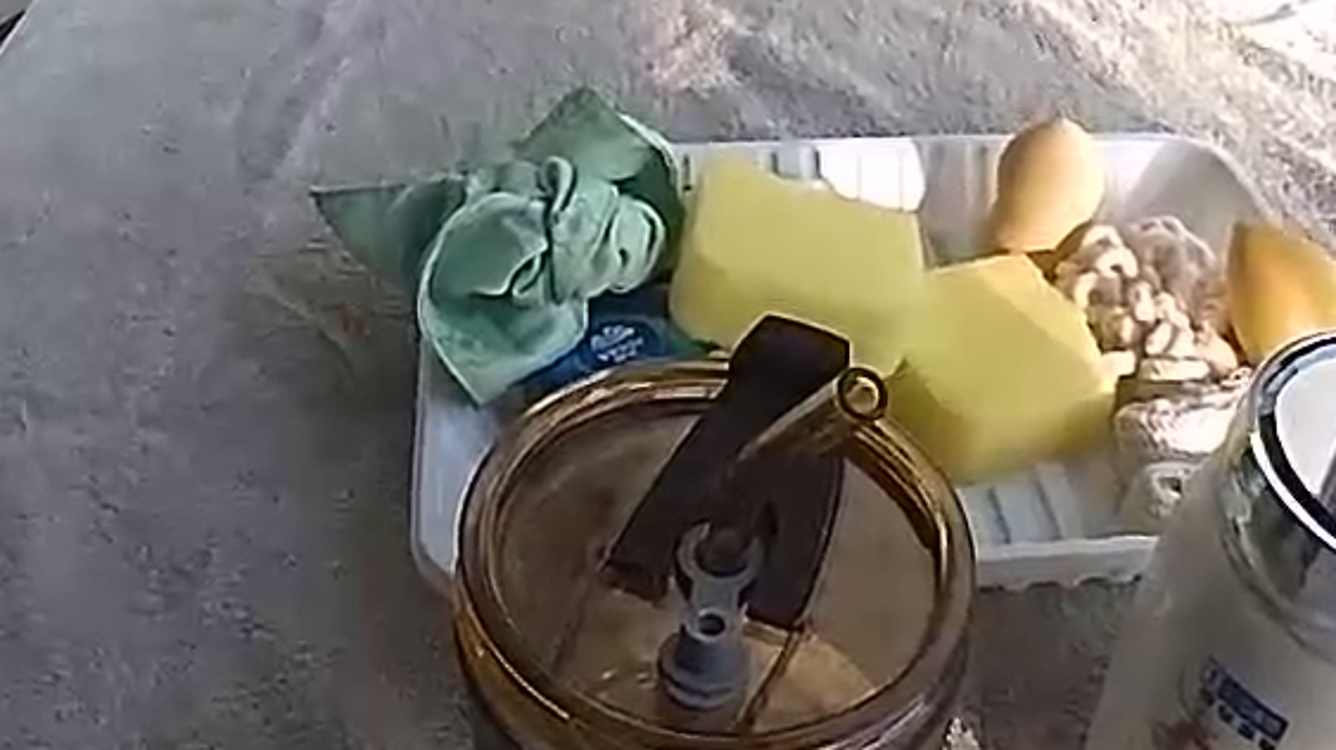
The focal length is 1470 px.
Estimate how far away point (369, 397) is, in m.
0.435
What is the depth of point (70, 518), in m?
0.401
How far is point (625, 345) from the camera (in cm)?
40.5
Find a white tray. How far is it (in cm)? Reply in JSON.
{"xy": [1050, 528], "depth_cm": 39.0}
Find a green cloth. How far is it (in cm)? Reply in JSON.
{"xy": [509, 250], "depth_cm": 37.2}
